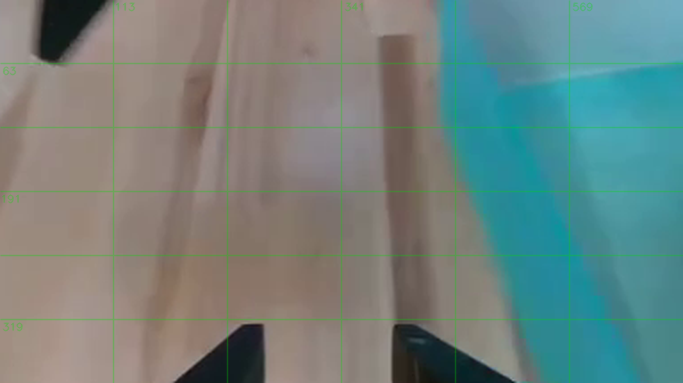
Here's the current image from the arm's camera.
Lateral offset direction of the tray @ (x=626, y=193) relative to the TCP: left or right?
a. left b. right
b
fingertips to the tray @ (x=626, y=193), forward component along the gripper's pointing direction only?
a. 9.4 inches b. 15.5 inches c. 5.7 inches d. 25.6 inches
c
